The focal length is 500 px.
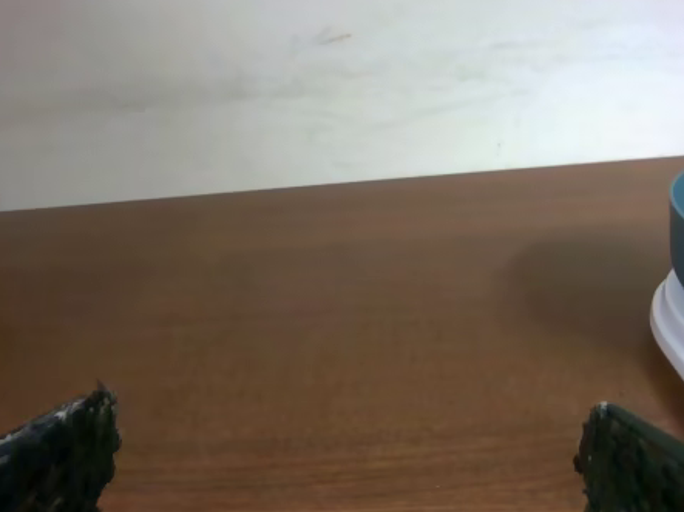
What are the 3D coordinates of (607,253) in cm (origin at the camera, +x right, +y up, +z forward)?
(23.1, 0.2, 42.6)

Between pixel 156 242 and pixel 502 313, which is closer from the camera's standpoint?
pixel 502 313

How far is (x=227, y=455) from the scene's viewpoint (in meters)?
0.296

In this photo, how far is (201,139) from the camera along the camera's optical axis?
0.603 metres

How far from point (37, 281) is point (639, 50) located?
66.8cm

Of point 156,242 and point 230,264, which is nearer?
point 230,264

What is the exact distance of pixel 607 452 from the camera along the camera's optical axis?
0.290 feet

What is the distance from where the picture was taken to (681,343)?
0.970 feet

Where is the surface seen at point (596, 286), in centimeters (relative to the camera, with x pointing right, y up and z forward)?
(20.2, -2.4, 39.0)

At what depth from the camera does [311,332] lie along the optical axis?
383 mm

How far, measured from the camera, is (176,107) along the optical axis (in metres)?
0.583

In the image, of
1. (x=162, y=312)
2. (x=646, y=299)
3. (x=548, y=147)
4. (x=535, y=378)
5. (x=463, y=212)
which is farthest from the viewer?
(x=548, y=147)

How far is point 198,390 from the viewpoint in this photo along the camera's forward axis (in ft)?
1.127

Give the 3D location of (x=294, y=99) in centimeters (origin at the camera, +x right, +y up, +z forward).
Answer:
(-5.4, 17.9, 57.2)

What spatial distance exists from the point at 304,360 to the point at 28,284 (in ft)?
1.032

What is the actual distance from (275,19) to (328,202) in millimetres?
204

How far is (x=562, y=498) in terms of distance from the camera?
0.814 feet

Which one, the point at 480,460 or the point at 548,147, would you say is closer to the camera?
the point at 480,460

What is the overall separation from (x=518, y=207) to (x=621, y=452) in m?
0.461

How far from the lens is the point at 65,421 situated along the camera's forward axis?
82 millimetres

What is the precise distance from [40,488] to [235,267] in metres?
0.408

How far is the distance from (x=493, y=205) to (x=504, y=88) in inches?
5.46

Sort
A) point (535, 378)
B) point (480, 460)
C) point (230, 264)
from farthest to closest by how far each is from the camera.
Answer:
point (230, 264), point (535, 378), point (480, 460)
